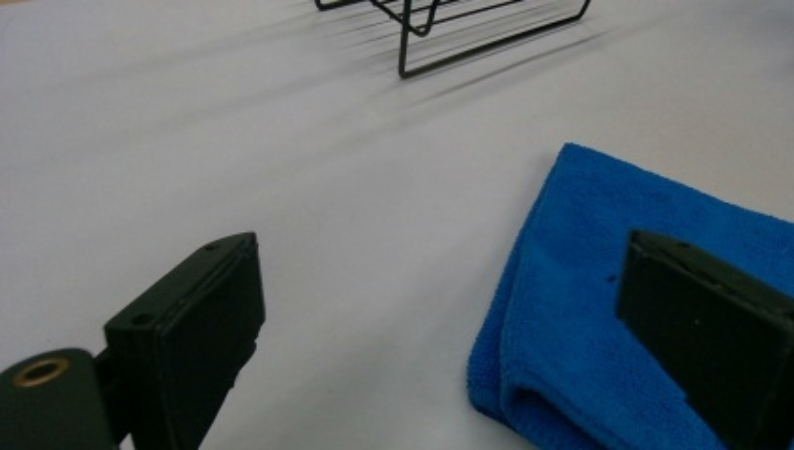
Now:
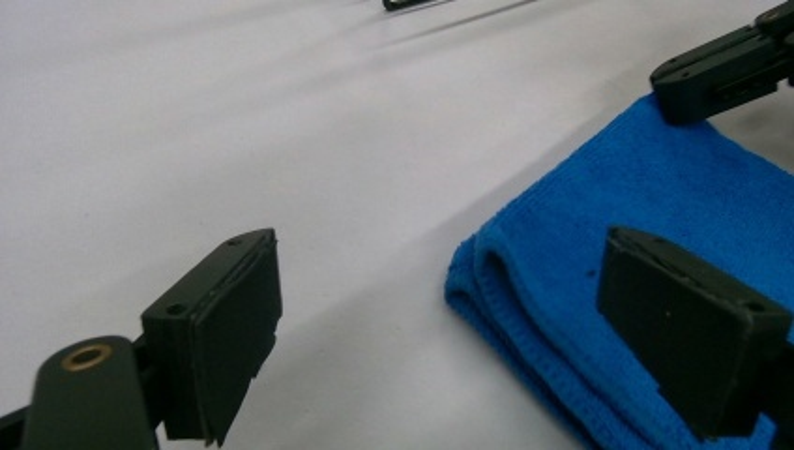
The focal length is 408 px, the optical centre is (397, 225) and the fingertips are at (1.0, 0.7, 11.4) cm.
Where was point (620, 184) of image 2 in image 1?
[615, 201]
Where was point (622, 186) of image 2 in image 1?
[617, 203]
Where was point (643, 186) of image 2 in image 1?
[634, 205]
